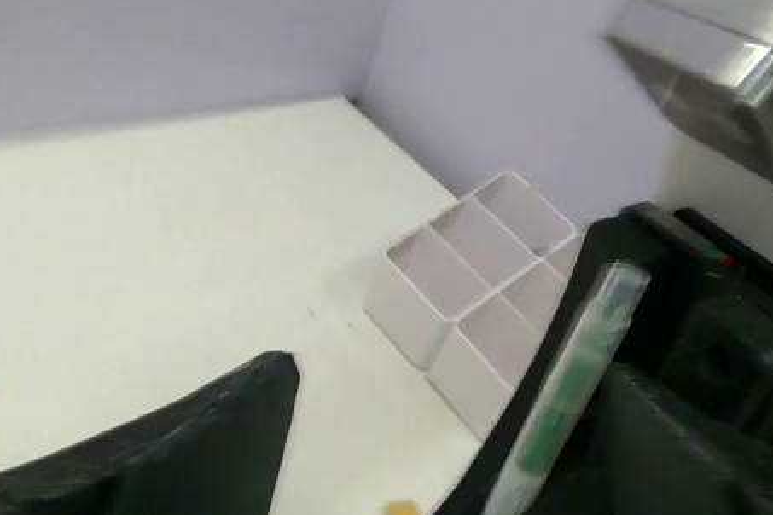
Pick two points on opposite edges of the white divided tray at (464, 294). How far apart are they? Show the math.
True span ~ 19.5 cm
Edge pixels: (414, 363), (569, 222)
Apparent span = sqrt((569 - 414)**2 + (363 - 222)**2) = 210 px
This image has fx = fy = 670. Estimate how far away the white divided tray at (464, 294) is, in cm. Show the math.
Distance = focal length * true span / apparent span = 670 * 19.5 / 210 = 62.2 cm
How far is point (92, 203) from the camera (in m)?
0.59
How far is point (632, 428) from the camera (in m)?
0.12
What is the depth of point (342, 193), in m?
0.75
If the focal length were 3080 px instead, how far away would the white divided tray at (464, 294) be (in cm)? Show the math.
Distance = focal length * true span / apparent span = 3080 * 19.5 / 210 = 286.0 cm
